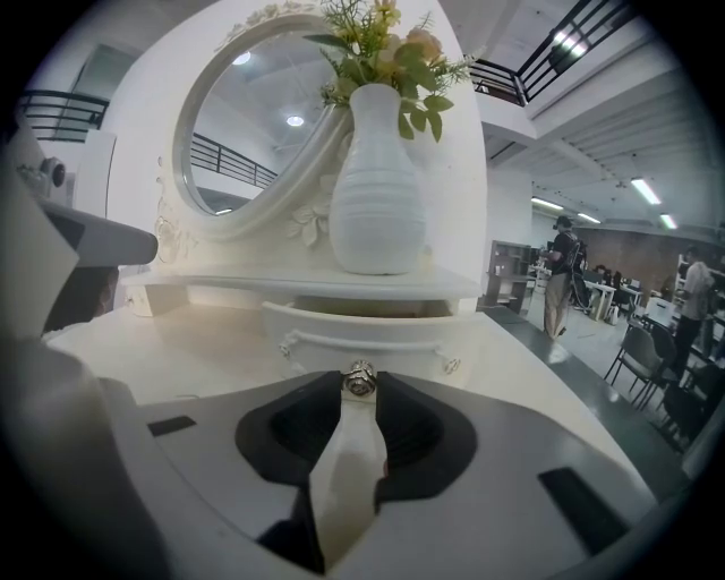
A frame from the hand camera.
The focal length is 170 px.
depth at point (407, 253) (mm) = 146
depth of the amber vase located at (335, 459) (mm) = no amber vase in this image
farther one between point (232, 316) and the white ribbed vase located at (377, 192) = point (232, 316)
nearest to cam (the small metal knob located at (360, 383)|point (253, 230)) = small metal knob located at (360, 383)
